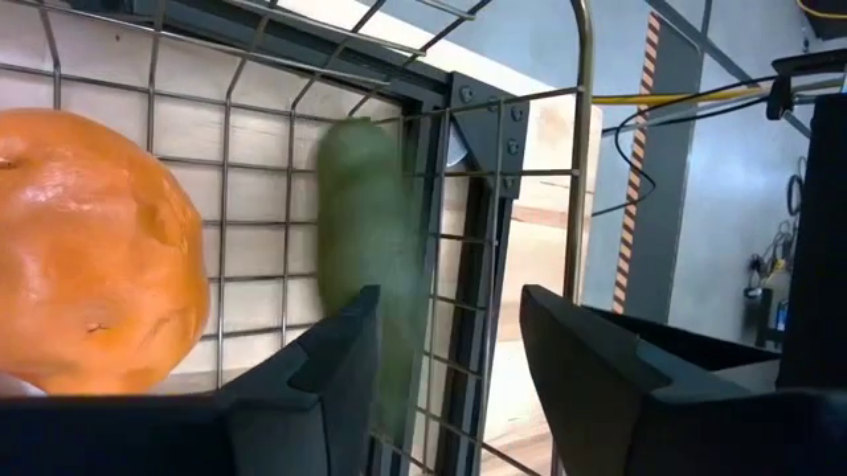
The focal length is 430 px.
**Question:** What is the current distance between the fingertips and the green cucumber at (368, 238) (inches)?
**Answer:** 4.5

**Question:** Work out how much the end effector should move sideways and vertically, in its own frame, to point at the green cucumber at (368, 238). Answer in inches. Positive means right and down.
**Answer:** [-1.5, 0.9]

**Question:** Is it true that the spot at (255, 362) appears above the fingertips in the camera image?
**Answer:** no

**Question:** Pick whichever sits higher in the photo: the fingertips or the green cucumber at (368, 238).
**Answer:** the green cucumber at (368, 238)

